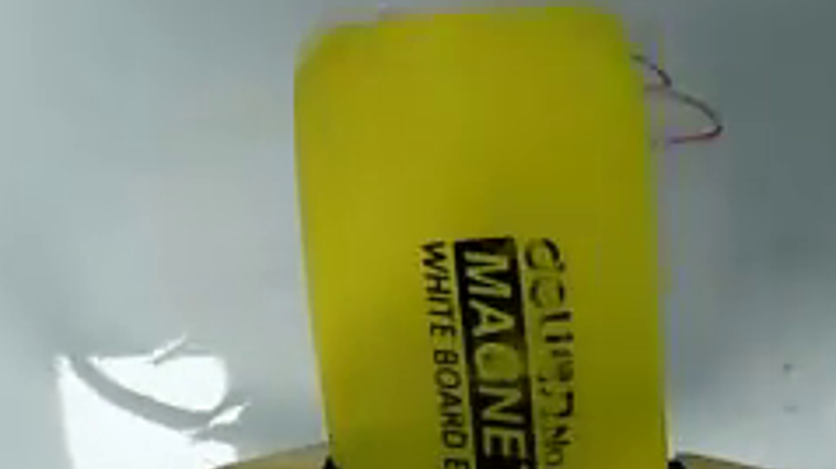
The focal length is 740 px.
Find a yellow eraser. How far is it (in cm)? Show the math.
Pixel: (470, 145)
Edges: (320, 374), (659, 354)
Apparent size = sqrt((659 - 320)^2 + (374 - 354)^2) = 340 px
Actual size ≈ 4.6 cm
Distance from the camera = focal length * actual size / apparent size = 740 * 4.6 / 340 = 10.0 cm
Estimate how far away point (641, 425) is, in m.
0.095
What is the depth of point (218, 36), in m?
0.185
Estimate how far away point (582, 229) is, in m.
0.097
